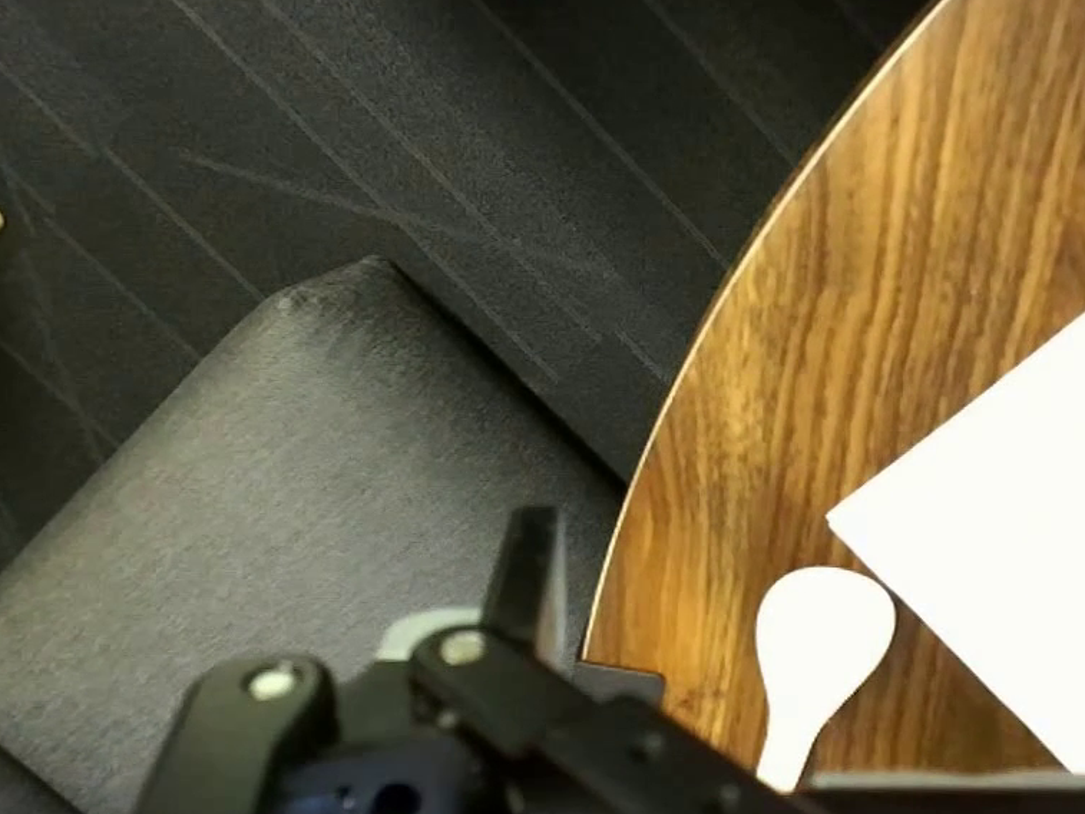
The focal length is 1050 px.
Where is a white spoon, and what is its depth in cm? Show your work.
Position in the image: (826, 608)
Edges: (756, 639), (846, 700)
Apparent size = sqrt((846 - 756)^2 + (700 - 639)^2) = 109 px
Actual size ≈ 3.2 cm
Depth = focal length * actual size / apparent size = 1050 * 3.2 / 109 = 30.8 cm
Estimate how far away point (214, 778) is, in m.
0.094
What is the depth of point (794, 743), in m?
0.311
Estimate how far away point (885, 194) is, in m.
0.263
